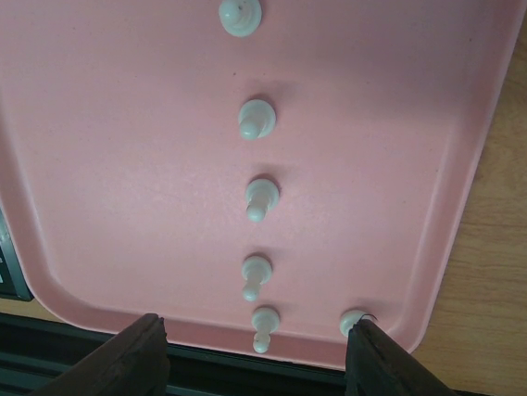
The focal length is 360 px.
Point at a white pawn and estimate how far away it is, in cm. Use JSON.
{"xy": [265, 318], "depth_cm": 19.9}
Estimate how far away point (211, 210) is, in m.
0.180
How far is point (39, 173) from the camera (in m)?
0.188
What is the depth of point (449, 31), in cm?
13.0
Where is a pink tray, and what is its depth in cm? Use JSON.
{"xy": [104, 94], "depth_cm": 16.2}
